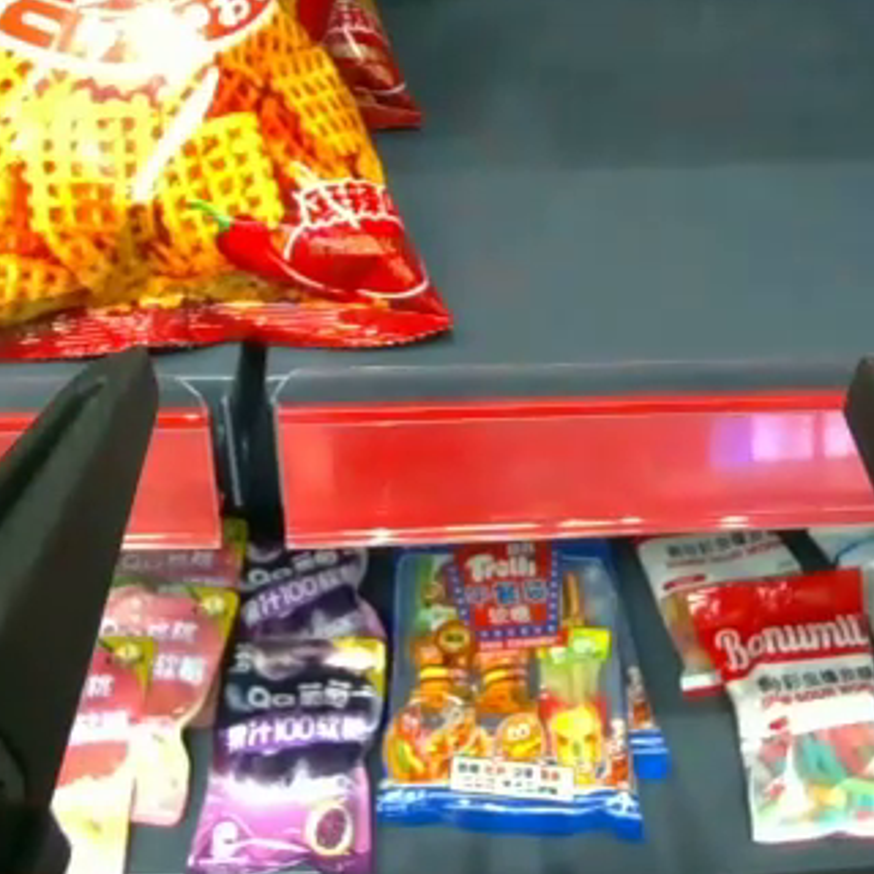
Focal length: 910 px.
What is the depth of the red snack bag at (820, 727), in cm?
48.6
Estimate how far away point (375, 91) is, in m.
0.297
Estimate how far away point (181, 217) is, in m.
0.198
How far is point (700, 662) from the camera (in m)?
0.535
